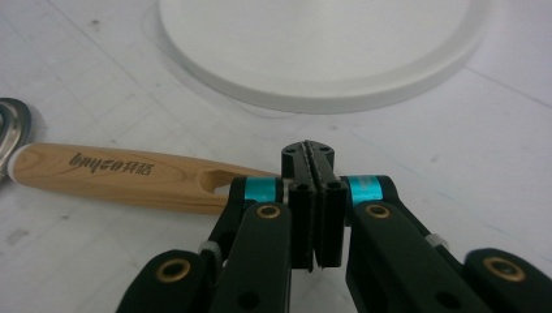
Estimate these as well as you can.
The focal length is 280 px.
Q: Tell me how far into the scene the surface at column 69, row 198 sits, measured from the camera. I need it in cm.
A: 12.8cm.
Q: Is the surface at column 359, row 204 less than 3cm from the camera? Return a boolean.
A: False
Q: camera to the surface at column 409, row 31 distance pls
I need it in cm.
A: 15.0cm.
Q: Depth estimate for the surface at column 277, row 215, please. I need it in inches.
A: 2.6in.
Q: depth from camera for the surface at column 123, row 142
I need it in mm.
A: 142mm.
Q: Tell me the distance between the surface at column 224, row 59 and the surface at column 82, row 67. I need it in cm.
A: 9.4cm.
